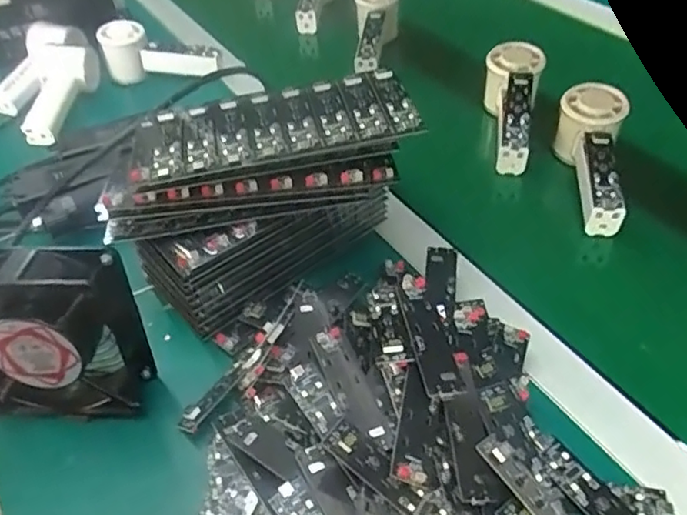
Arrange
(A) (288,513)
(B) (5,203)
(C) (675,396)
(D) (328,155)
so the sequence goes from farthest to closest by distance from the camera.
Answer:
(C) (675,396) > (B) (5,203) > (D) (328,155) > (A) (288,513)

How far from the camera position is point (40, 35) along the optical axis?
29.82 inches

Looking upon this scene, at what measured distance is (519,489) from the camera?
0.350 m

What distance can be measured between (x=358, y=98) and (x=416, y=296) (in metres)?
0.162

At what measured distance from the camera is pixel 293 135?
0.444m

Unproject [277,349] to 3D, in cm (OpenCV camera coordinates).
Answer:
(-4.6, 6.3, 41.5)

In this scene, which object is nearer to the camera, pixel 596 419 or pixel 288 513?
pixel 288 513

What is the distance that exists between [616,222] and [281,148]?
11.52 inches

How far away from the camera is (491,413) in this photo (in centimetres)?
38.1

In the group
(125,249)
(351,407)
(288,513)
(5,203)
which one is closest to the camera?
(288,513)

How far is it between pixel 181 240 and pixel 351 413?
0.600ft

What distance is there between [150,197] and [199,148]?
51mm

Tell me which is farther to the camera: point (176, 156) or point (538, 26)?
point (538, 26)

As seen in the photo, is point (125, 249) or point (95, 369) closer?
point (95, 369)

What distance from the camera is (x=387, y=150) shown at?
1.471 feet

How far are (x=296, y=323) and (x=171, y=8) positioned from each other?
38.64 inches

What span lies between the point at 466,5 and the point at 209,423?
0.972 meters

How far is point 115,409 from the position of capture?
1.384ft

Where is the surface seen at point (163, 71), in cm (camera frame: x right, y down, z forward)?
(-23.2, -23.9, 77.7)

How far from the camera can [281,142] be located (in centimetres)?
44.0

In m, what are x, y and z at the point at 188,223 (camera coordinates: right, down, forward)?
(-0.116, -0.025, 0.449)

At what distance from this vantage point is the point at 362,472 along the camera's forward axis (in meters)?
0.341

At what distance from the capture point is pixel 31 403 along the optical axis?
0.419 meters
